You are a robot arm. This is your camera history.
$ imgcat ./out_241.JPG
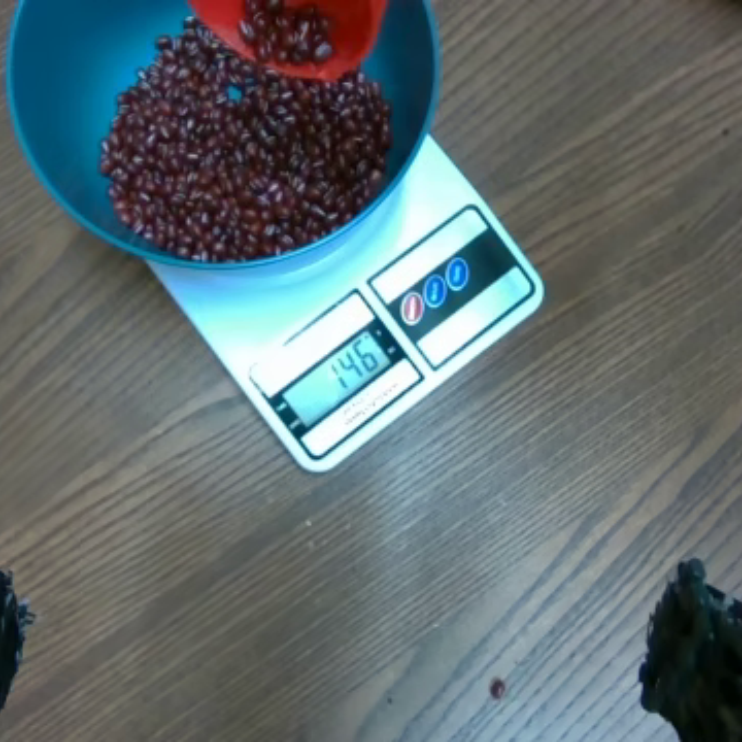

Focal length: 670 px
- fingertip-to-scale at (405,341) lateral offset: 1.1 inches to the right
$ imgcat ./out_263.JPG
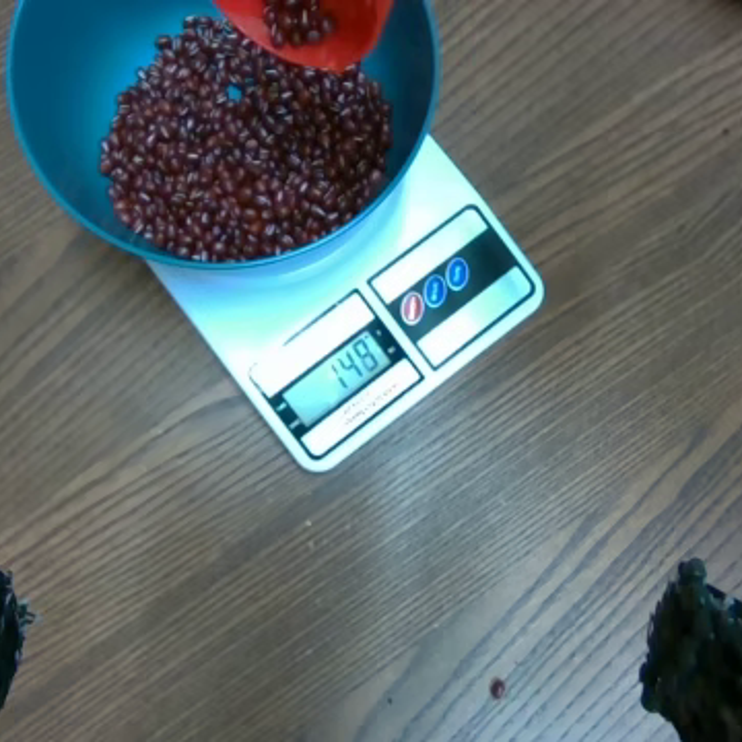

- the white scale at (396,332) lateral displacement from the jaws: 1.0 inches to the right
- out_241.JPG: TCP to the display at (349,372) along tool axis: 8.9 inches
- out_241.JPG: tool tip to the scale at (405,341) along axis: 9.3 inches
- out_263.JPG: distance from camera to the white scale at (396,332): 13.1 inches
